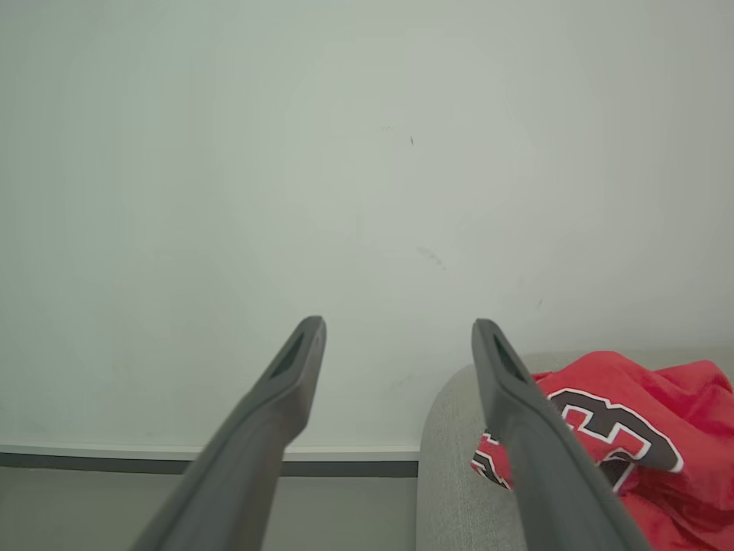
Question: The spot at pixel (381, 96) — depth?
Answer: Around 19.8 in

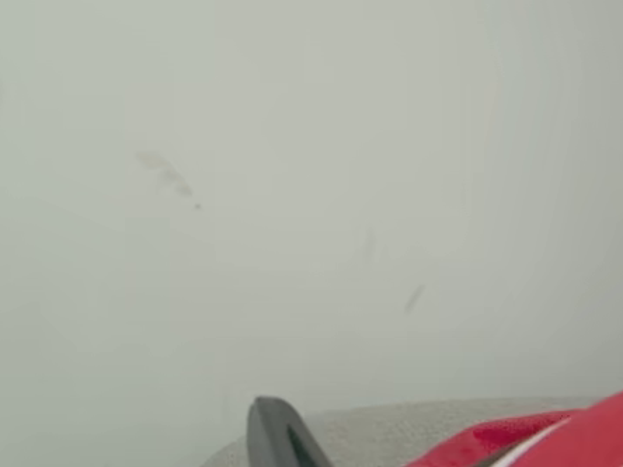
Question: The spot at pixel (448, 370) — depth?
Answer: Around 19.8 in

